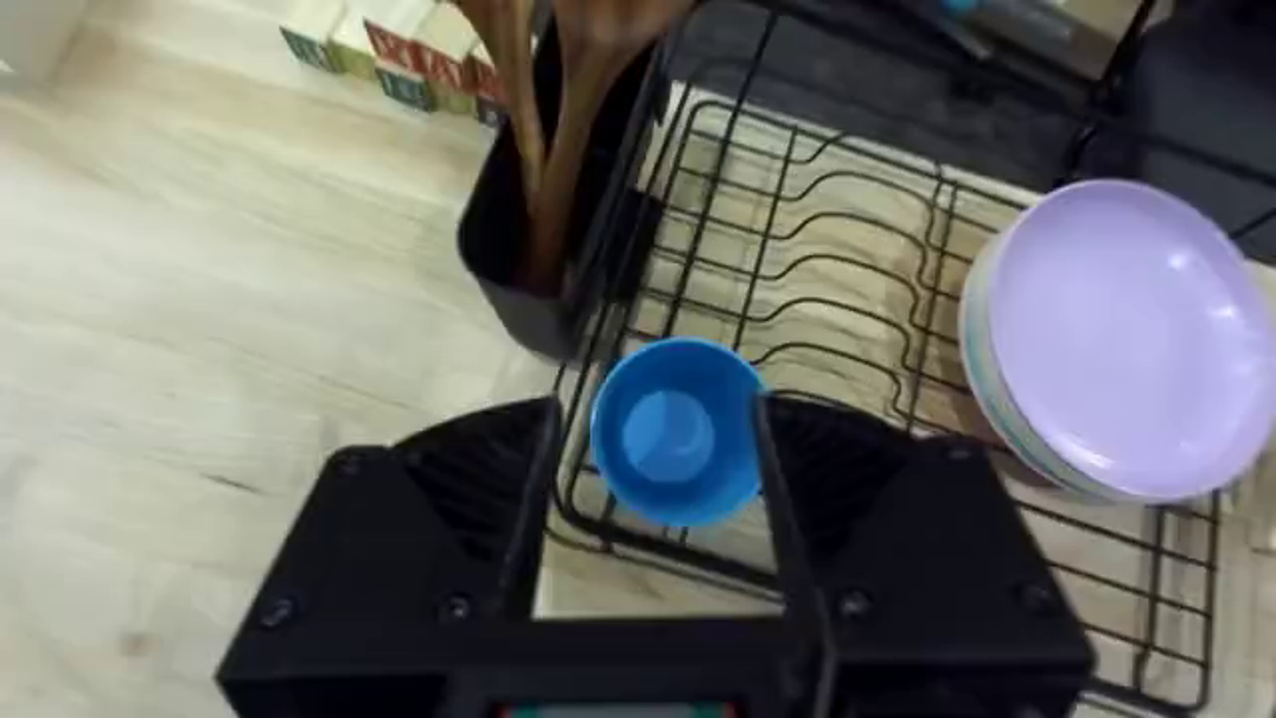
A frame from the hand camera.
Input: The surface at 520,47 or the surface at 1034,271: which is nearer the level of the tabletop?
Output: The surface at 1034,271
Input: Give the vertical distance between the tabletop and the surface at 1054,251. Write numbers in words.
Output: Two inches
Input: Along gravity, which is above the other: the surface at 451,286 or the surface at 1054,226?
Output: The surface at 1054,226
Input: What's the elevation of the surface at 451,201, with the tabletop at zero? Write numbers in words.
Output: Zero inches
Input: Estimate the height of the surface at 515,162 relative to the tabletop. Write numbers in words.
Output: Four inches
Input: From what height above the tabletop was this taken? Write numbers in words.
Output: Sixteen inches
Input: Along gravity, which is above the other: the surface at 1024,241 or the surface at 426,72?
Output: The surface at 1024,241
